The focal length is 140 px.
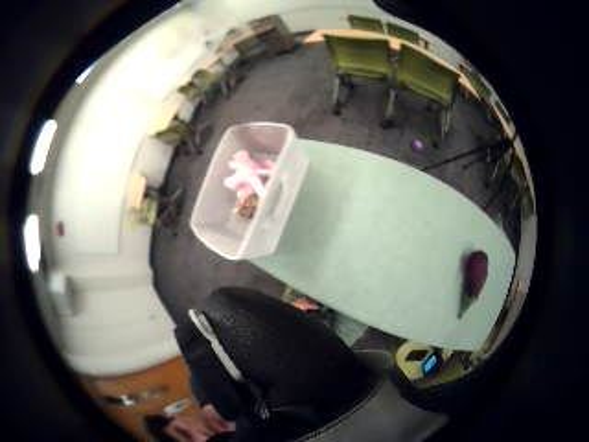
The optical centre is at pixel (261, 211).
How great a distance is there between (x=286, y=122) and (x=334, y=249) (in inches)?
60.70

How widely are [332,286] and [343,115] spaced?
5.020 ft

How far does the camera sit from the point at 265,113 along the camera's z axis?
1616mm

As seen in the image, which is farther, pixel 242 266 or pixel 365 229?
pixel 242 266

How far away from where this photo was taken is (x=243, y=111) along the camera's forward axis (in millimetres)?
1844

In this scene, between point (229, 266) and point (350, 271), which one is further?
point (229, 266)

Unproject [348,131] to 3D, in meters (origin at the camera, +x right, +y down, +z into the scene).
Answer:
(0.804, -0.739, 1.078)

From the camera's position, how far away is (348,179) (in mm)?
387

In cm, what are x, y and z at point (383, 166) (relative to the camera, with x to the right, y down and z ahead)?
(36.5, -13.4, 33.1)

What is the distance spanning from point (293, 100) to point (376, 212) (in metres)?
1.770

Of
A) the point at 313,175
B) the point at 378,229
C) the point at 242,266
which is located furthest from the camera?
the point at 242,266

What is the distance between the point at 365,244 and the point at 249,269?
1.235m

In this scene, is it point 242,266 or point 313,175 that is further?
point 242,266

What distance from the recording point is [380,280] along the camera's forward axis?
0.290 m

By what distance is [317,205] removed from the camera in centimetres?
42.6

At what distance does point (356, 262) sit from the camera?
337mm

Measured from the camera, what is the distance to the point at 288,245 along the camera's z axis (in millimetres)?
451

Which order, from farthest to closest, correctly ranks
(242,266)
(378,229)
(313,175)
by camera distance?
(242,266)
(313,175)
(378,229)

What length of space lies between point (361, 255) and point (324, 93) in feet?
5.955

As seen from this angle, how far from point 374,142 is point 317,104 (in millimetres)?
775

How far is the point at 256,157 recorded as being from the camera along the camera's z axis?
1.663ft

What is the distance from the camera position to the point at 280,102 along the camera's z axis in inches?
60.46

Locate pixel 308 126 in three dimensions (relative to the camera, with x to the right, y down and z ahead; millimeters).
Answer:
(481, -882, 1295)
